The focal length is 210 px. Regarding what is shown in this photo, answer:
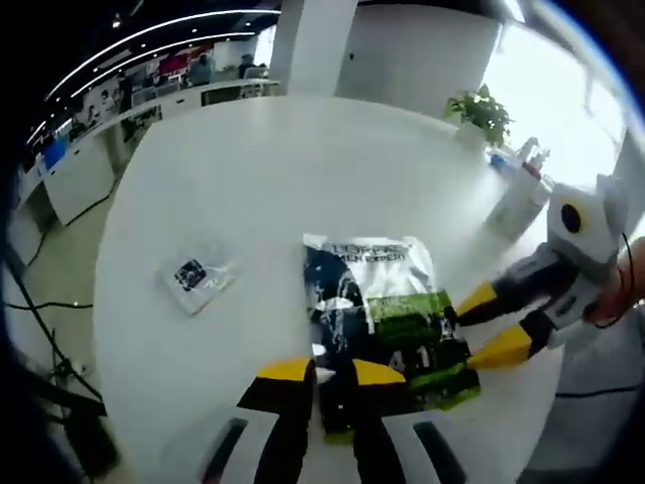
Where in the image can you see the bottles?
(519, 197)

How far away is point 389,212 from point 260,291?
171mm

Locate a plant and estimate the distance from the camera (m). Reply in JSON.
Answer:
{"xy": [482, 108], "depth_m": 0.635}

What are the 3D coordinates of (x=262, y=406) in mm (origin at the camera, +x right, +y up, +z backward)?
(-27, -55, -64)

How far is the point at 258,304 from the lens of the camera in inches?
5.69

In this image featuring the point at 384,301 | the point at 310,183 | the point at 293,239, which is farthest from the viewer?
the point at 310,183

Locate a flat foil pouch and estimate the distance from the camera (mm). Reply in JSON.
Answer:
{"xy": [388, 328], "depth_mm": 135}

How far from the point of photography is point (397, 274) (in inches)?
6.66

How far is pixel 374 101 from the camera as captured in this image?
224.4 cm

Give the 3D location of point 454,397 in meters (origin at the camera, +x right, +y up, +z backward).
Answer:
(0.086, -0.097, -0.111)

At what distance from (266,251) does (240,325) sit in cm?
6.8

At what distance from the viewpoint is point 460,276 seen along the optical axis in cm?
19.6

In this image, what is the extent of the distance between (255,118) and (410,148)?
1.301 feet

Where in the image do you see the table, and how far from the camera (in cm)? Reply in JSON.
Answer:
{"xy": [251, 202], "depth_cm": 21.3}

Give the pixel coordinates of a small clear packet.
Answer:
[197, 277]

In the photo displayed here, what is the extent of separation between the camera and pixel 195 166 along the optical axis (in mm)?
249

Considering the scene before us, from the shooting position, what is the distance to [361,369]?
0.095 metres

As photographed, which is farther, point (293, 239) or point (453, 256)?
point (453, 256)

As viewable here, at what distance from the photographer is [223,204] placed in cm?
20.4

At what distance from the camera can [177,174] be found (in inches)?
9.15

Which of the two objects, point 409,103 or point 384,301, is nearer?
point 384,301

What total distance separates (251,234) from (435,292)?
0.558 ft
